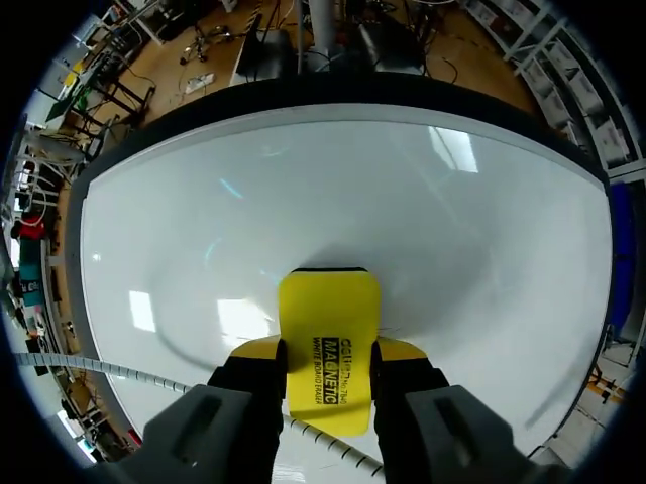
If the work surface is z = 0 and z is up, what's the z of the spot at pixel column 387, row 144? about 0 mm
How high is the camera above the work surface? about 125 mm
